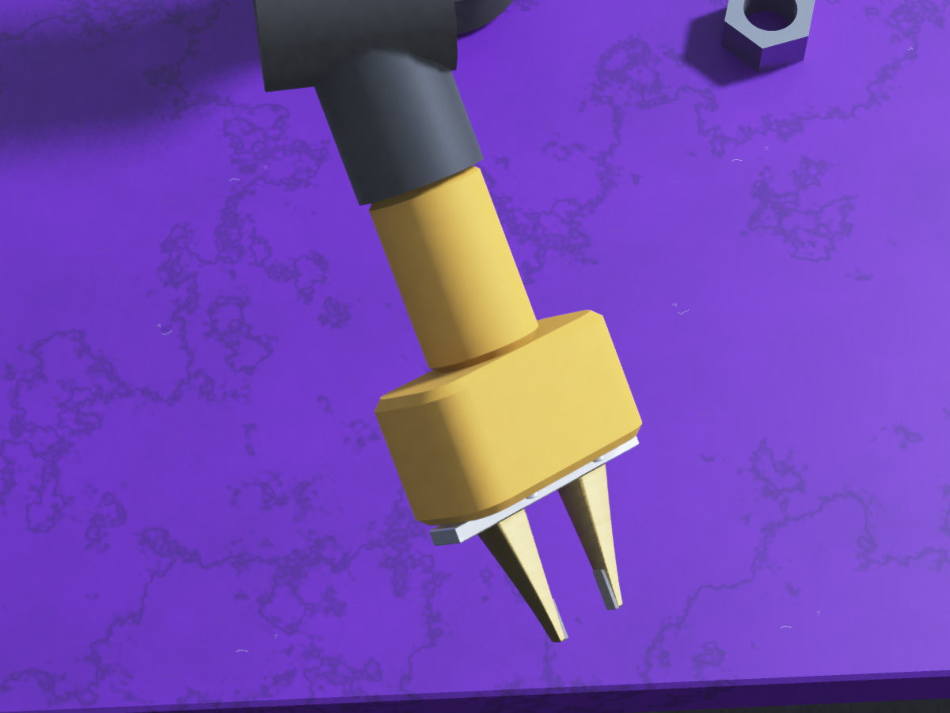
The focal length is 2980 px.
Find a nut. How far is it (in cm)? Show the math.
Location: (764, 42)
Opposite edges: (722, 36), (807, 36)
Apparent span = 807 - 722 = 85 px
Actual span: about 3.9 cm
Depth = focal length * actual span / apparent span = 2980 * 3.9 / 85 = 136.7 cm
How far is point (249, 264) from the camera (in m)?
1.313
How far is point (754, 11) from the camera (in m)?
1.376
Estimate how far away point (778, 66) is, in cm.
136.3
